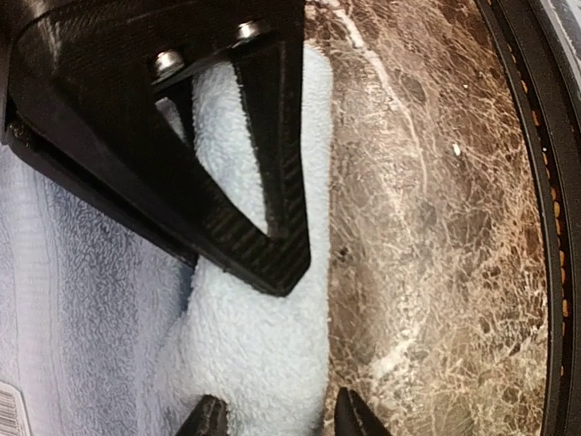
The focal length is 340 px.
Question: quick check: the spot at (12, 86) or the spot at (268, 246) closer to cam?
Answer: the spot at (12, 86)

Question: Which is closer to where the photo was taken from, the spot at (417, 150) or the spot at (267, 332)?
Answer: the spot at (267, 332)

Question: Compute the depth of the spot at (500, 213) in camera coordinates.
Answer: 5.1 inches

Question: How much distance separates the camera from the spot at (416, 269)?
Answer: 5.0 inches

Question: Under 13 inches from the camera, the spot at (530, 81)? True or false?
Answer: true

